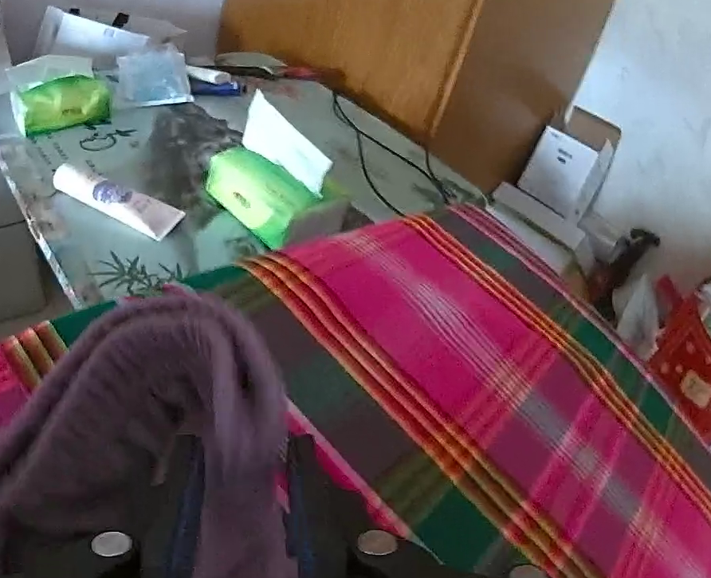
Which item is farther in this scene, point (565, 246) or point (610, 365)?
point (565, 246)

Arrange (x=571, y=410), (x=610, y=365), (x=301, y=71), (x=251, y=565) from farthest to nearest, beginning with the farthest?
(x=301, y=71) > (x=610, y=365) > (x=571, y=410) > (x=251, y=565)

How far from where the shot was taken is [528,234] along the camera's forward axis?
1105 millimetres

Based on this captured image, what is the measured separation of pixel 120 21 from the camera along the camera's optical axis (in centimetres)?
104.9

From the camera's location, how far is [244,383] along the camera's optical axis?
14.2 centimetres

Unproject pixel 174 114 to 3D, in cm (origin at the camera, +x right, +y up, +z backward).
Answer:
(-25.5, 26.3, -66.1)

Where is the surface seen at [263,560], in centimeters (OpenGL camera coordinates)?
(-2.8, -9.2, -14.7)

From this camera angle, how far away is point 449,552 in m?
0.21

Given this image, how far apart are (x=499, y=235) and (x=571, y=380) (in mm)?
149

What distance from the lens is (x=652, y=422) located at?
31.9cm

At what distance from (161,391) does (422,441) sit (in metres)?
0.14

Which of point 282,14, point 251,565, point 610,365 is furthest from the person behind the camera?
point 282,14

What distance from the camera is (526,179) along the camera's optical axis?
115.8cm

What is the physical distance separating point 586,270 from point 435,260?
0.95 meters

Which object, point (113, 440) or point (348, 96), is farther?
point (348, 96)

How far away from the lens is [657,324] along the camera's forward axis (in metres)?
0.97

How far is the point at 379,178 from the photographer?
0.67 meters

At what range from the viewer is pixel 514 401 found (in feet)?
0.95

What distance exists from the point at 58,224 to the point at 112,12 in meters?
0.98

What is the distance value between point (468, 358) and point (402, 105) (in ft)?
2.32

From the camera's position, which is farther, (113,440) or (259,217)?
(259,217)

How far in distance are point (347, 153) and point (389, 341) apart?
1.522 feet

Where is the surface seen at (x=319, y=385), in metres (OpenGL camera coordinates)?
(-0.018, -0.049, -0.249)
